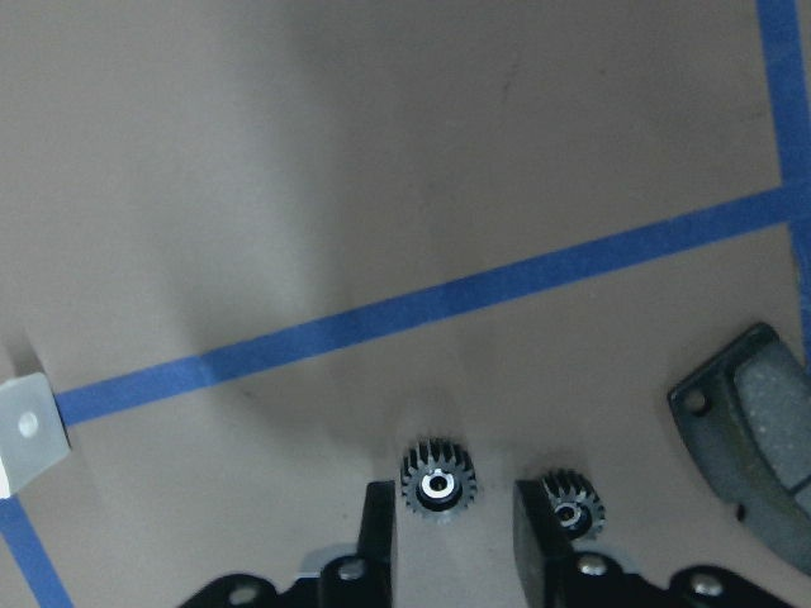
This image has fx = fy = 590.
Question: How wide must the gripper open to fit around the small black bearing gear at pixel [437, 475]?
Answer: 2.1 cm

